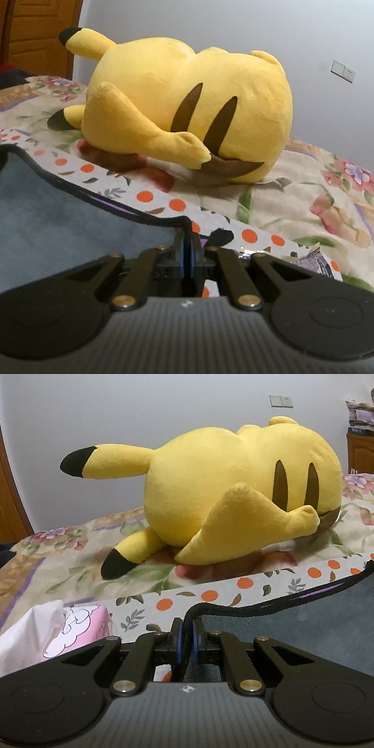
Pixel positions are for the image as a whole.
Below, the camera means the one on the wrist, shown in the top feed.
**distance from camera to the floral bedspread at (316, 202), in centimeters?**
about 37.5 cm

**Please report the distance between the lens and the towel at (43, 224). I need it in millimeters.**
about 164 mm

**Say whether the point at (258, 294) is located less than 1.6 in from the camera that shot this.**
no

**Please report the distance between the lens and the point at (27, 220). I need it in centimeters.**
about 16.1 cm

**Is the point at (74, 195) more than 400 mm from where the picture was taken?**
no

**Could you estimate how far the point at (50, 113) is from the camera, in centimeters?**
about 47.2 cm

